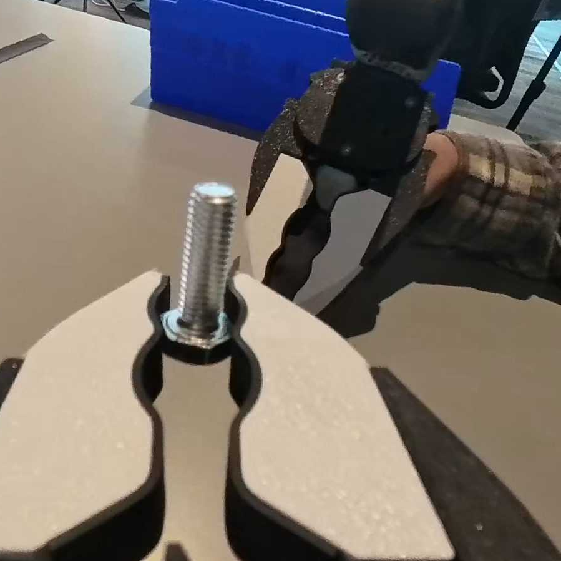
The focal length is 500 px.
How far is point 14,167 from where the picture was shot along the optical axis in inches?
14.05

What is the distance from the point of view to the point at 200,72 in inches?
19.38

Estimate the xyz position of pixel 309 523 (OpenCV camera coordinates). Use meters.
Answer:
(0.003, 0.033, 0.066)

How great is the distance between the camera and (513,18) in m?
1.92

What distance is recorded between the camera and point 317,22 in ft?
2.06

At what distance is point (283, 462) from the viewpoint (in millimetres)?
75

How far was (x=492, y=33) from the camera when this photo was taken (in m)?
1.93

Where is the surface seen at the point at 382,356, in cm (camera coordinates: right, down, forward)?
(5.5, 4.6, 30.2)

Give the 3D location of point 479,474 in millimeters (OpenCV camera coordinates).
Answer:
(28, 29, 78)

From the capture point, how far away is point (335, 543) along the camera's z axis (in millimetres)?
64

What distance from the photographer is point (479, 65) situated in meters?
2.02

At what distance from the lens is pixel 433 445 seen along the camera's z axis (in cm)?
8.2
